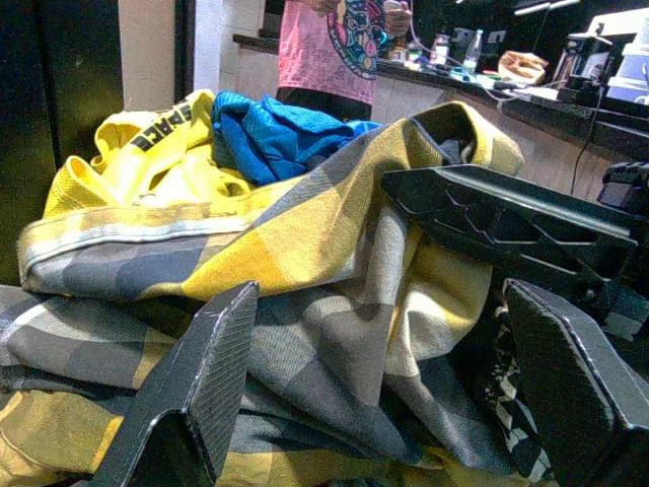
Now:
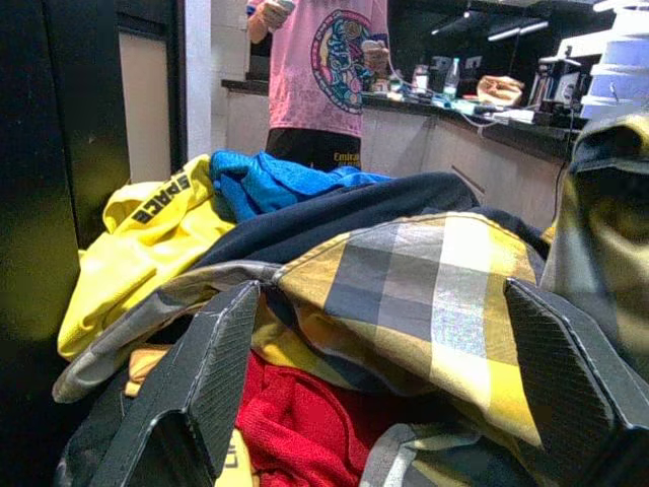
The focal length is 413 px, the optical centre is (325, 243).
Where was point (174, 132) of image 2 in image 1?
[180, 81]
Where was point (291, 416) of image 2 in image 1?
hidden
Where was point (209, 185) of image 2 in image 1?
[210, 125]
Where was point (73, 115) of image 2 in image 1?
[54, 23]
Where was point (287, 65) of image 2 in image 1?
[302, 20]
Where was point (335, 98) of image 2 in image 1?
[348, 61]
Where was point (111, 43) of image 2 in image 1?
out of view
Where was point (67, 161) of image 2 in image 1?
[46, 78]
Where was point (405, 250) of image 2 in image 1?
hidden
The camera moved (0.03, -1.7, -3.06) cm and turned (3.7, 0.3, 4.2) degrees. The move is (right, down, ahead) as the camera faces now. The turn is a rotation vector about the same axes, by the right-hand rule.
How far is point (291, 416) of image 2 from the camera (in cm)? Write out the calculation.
Same point in image 1: hidden, so can't triangulate
Depth by eye ~ 24.9 cm
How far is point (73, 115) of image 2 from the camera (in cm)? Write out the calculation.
Same point in image 1: (54, 23)
Lens distortion: small
Corrected for the turn = (54, 23) rotated by (-3.7, -0.3, -4.2) degrees = (45, 75)
Disparity in y = 75 - 115 = -40 px
Pixels from centre = 75 - 243 = -168 px
Depth = (focal length * move down - pixels from centre * move ahead) / disparity = (413 * (-1.7) - (-168) * (-3.06)) / (-40) = (-702.1 - 514.08) / (-40) = -1216.18 / (-40) = 30.4 cm
